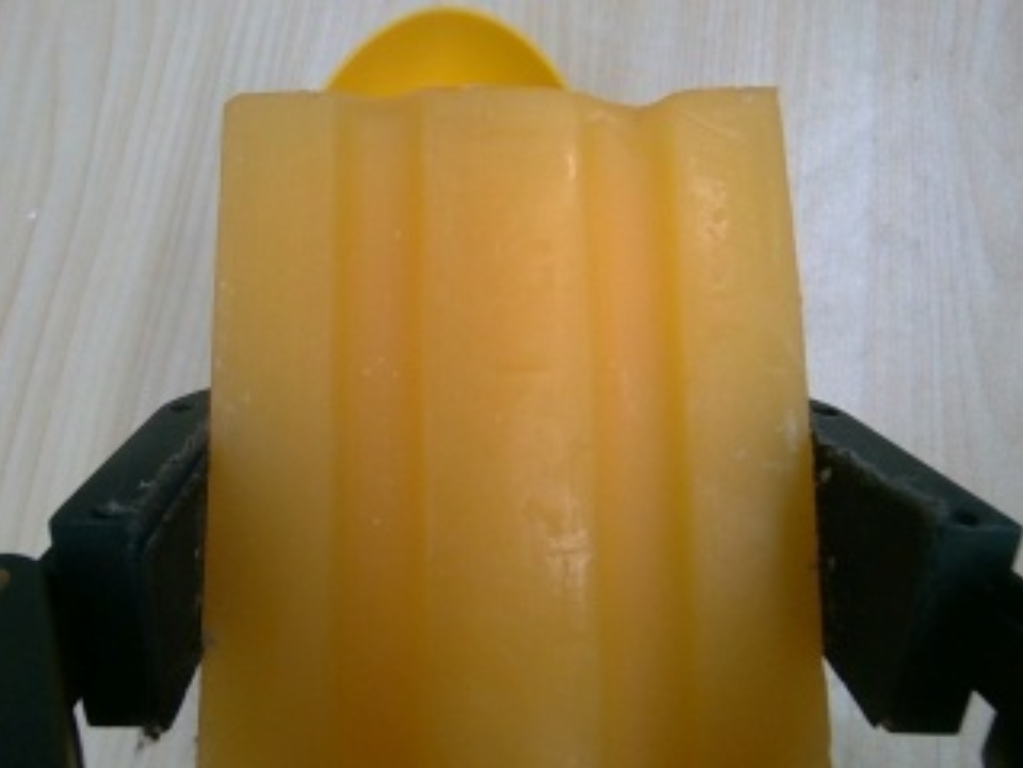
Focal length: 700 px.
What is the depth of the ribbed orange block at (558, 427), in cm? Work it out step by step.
Actual span ≈ 6.6 cm
Opposite edges: (212, 427), (807, 427)
Span in pixels = 807 − 212 = 595 px
Depth = focal length × actual span / span in pixels = 700 × 6.6 / 595 = 7.8 cm
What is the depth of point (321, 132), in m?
0.080
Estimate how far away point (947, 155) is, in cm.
19.8
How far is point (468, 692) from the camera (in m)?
0.071
